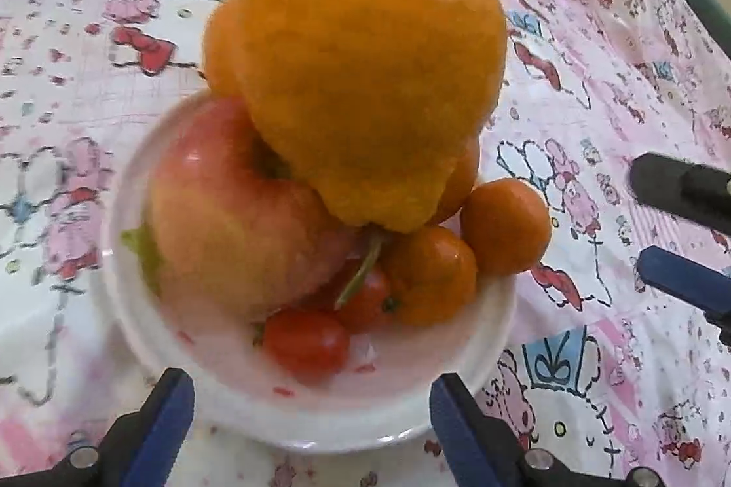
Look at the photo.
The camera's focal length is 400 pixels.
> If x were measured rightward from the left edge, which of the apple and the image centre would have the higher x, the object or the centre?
the centre
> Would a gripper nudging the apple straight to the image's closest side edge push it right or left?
left
